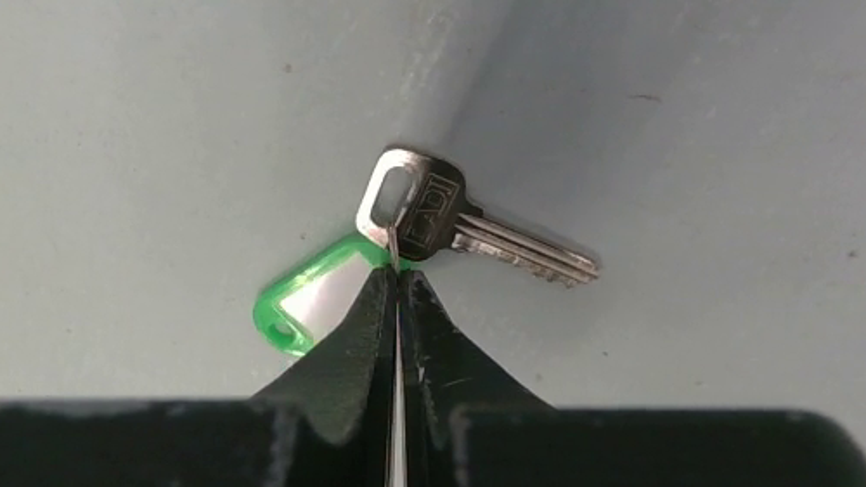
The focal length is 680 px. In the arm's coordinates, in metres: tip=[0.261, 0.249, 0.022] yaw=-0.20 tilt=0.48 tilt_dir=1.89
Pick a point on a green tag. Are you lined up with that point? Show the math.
Green tag: pixel (310, 300)
Where the gripper would land: (409, 258)
Gap right in the picture ≈ -0.025 m
Gap up in the picture ≈ -0.016 m
Picture right, in the arm's axes = (cos(yaw), sin(yaw)) = (cos(-0.20), sin(-0.20)) = (0.980, -0.199)
Picture up, in the arm's axes = (-sin(yaw), cos(yaw)) = (0.199, 0.980)
Move = gap right × picture right + gap up × picture up = -0.025 × (0.980, -0.199) + (-0.016) × (0.199, 0.980) = (-0.028, -0.011) m
New position = tip + move = (0.261, 0.249) + (-0.028, -0.011) = (0.233, 0.238) m
Length of the move = √((-0.028)² + (-0.011)²) = 0.030 m
Lined up (within 0.02 m)? 0.030 ≥ 0.02, so no
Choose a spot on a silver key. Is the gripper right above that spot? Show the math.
Silver key: pixel (437, 217)
Where the gripper would land: (409, 258)
Gap right in the picture ≈ 0.008 m
Gap up in the picture ≈ 0.013 m
Picture right, in the arm's axes = (cos(yaw), sin(yaw)) = (cos(-0.20), sin(-0.20)) = (0.980, -0.199)
Picture up, in the arm's axes = (-sin(yaw), cos(yaw)) = (0.199, 0.980)
Move = gap right × picture right + gap up × picture up = 0.008 × (0.980, -0.199) + 0.013 × (0.199, 0.980) = (0.010, 0.011) m
New position = tip + move = (0.261, 0.249) + (0.010, 0.011) = (0.271, 0.260) m
Length of the move = √(0.010² + 0.011²) = 0.015 m
Lined up (within 0.02 m)? 0.015 < 0.02, so yes
